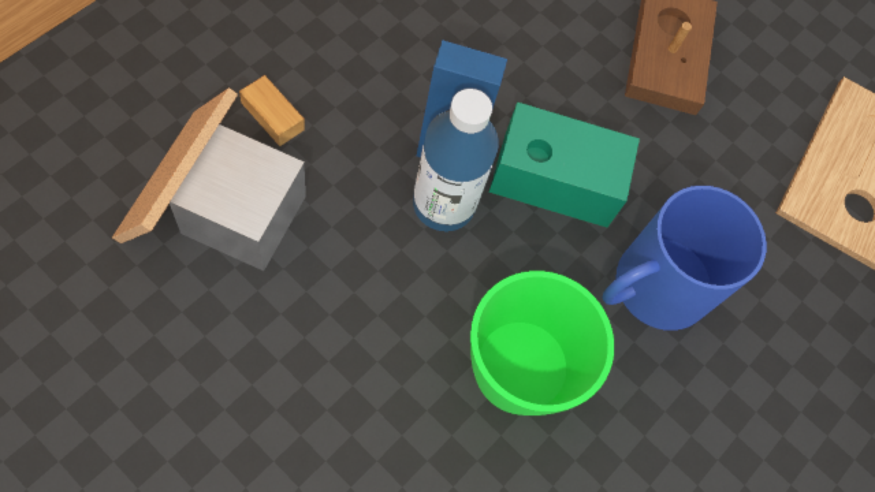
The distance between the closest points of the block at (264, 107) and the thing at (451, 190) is 11.6 cm.
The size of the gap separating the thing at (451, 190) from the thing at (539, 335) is 8.0 cm.
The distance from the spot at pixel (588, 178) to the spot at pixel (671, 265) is 11.9 cm.
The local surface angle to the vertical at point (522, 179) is 0 degrees.
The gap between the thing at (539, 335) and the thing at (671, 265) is 2.4 cm.
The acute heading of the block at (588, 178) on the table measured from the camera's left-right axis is 15 degrees.
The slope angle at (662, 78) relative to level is 0 degrees.
